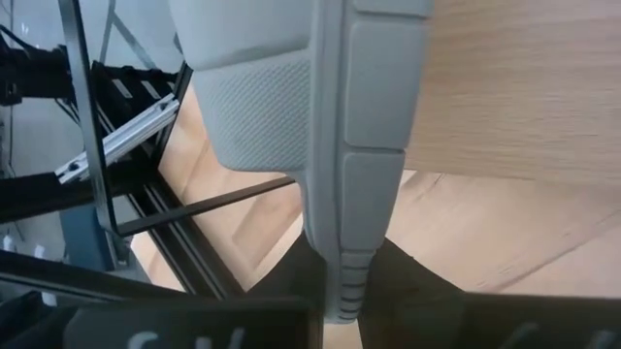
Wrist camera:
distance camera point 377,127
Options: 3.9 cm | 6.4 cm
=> 6.4 cm
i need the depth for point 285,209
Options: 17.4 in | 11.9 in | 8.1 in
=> 11.9 in
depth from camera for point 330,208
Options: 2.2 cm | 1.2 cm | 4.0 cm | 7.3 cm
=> 7.3 cm
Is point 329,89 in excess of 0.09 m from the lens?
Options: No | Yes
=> No
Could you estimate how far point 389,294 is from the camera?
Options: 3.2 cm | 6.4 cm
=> 6.4 cm
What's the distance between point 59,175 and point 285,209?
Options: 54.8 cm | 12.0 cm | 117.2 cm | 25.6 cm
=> 25.6 cm
